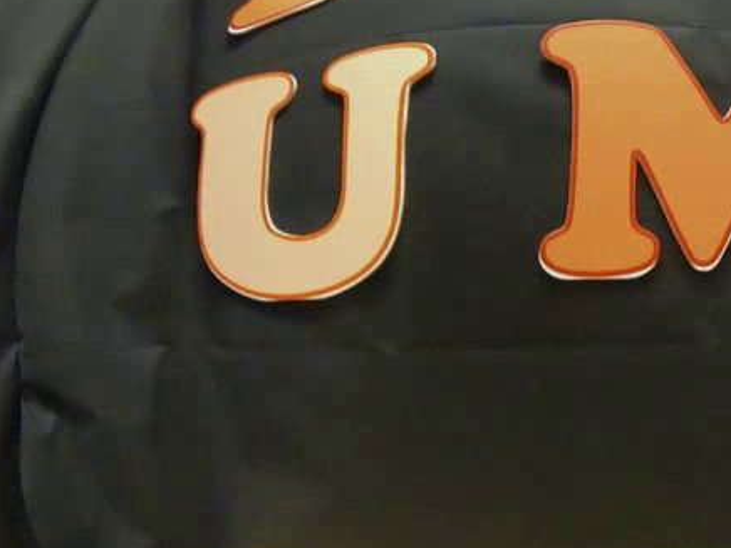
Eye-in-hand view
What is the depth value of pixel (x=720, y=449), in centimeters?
About 40.7 centimeters.
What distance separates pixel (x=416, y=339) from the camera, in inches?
I'd estimate 20.8 inches.
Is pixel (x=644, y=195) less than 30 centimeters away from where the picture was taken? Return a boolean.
false
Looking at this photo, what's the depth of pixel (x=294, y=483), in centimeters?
It's 56.9 centimeters away.
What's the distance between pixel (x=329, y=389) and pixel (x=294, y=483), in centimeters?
Close to 13.4 centimeters.
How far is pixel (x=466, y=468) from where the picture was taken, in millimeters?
Its depth is about 495 millimeters.
